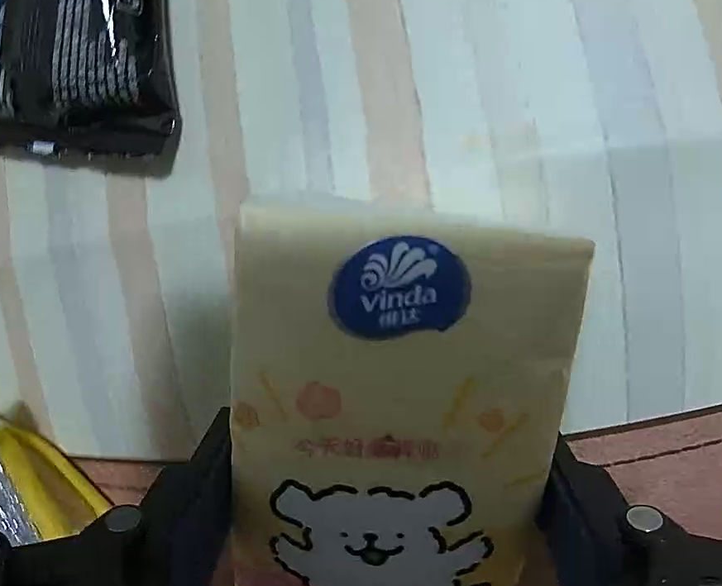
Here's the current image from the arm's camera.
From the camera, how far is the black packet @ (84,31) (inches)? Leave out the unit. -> 4.6
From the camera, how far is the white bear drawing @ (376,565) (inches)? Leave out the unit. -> 3.8
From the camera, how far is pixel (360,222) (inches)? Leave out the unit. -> 3.2
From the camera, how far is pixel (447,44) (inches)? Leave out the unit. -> 4.7
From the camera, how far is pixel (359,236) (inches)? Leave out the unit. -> 3.2
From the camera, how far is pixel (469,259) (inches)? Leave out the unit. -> 3.2
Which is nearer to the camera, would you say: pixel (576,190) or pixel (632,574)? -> pixel (632,574)
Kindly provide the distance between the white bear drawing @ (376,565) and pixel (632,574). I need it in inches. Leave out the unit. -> 2.1
